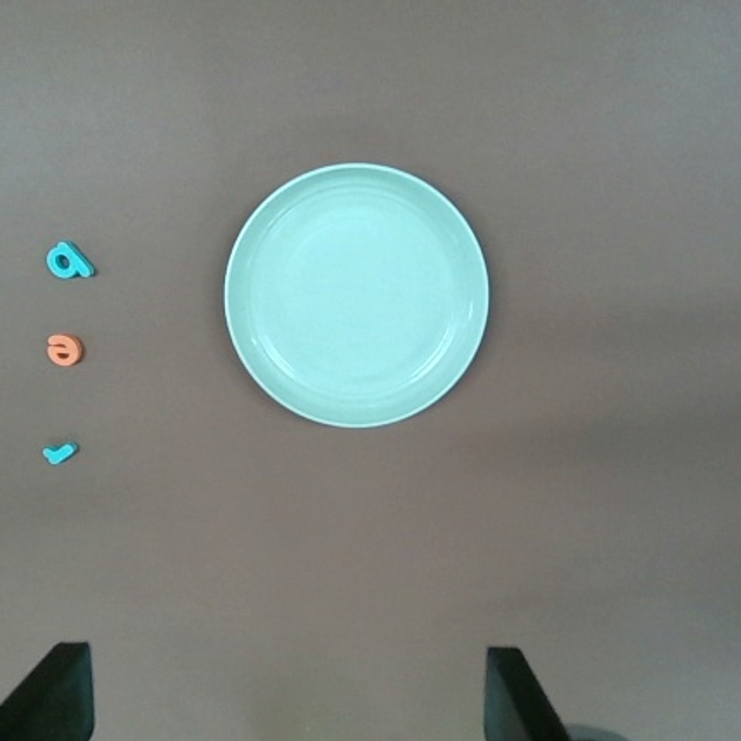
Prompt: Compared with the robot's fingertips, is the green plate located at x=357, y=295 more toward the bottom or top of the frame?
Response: The green plate located at x=357, y=295 is closer to the top edge than the robot's fingertips.

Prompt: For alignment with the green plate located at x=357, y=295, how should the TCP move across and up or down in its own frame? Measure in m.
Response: Go 0.028m to the right and 0.113m up.

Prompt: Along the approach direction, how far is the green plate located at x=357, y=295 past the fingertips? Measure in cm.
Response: About 37.5cm.

